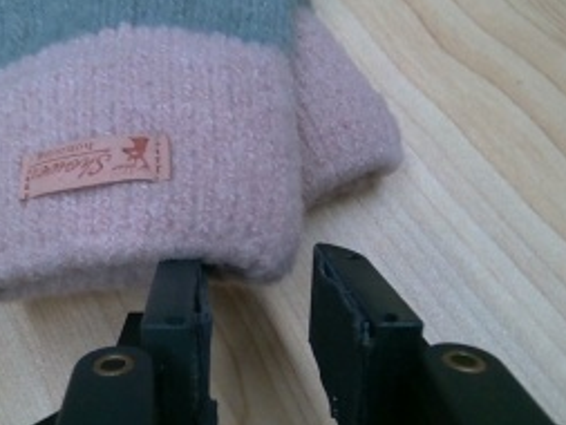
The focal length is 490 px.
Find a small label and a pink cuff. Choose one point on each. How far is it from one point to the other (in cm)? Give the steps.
Small label: pixel (95, 168), depth ≈ 10.7 cm
Pink cuff: pixel (124, 206), depth ≈ 10.5 cm
Offset in the image plane ≈ 1.1 cm
Depth offset = 10.7 - 10.5 = 0.2 cm
Distance = √(offset in the image plane² + depth offset²) = √(1.1² + 0.2²) = 1.1 cm
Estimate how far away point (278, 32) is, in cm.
12.7
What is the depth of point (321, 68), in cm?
13.4
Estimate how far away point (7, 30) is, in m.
0.13
